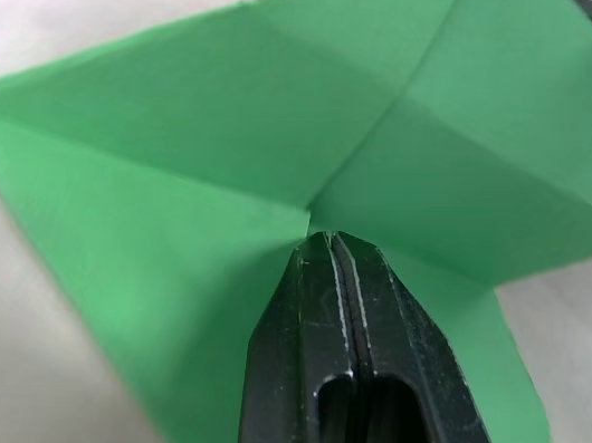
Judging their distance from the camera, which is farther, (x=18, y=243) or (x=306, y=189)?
(x=306, y=189)

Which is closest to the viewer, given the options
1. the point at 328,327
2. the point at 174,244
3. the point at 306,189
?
the point at 328,327

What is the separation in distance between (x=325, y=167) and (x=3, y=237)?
0.064 meters

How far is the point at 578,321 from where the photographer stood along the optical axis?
160 mm

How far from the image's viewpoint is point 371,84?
8.5cm

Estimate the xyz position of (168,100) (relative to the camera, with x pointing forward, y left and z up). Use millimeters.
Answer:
(79, 23, 22)

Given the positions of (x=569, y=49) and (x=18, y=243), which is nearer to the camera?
(x=18, y=243)

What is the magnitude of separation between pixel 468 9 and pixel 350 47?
0.025 m

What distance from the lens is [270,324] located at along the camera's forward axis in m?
0.065

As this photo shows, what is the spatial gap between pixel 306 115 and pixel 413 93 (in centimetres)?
2.2

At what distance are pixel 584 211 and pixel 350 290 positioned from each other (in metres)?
0.071

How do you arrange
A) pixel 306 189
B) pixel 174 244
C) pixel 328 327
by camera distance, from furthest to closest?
1. pixel 306 189
2. pixel 174 244
3. pixel 328 327

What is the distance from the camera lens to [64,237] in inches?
2.89

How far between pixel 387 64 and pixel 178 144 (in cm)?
4.3

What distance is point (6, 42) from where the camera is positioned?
9.2 cm

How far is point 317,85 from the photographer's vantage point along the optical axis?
0.084 m

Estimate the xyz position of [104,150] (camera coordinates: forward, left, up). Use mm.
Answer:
(83, 36, 14)

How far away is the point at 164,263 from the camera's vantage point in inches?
3.16

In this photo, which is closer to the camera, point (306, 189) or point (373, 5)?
point (373, 5)

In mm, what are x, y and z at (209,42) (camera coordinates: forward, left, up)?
(73, 15, 30)

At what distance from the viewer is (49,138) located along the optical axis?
0.261 feet

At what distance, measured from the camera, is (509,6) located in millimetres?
87

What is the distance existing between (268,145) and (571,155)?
0.226 feet
